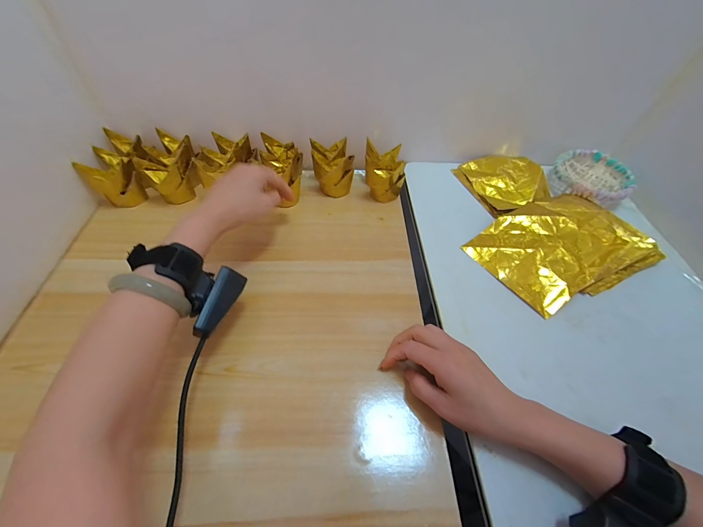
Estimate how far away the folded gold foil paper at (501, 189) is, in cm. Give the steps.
Opposite edges: (471, 193), (542, 169)
Physical span ~ 12.7 cm
Span in pixels = sqrt((542 - 471)**2 + (193 - 169)**2) = 75 px
Focal length ~ 300 px
Depth = focal length * physical span / span in pixels = 300 * 12.7 / 75 = 50.8 cm
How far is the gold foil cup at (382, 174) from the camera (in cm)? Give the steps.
Opposite edges: (367, 139), (387, 202)
Physical span ~ 10.8 cm
Span in pixels = sqrt((387 - 367)**2 + (202 - 139)**2) = 66 px
Depth = focal length * physical span / span in pixels = 300 * 10.8 / 66 = 49.1 cm
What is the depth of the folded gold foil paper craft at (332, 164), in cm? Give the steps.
Opposite edges: (338, 140), (338, 198)
Physical span ~ 9.2 cm
Span in pixels = 198 - 140 = 58 px
Depth = focal length * physical span / span in pixels = 300 * 9.2 / 58 = 47.6 cm
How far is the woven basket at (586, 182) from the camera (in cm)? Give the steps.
Opposite edges: (550, 166), (634, 187)
Physical span ~ 15.0 cm
Span in pixels = sqrt((634 - 550)**2 + (187 - 166)**2) = 87 px
Depth = focal length * physical span / span in pixels = 300 * 15.0 / 87 = 51.7 cm
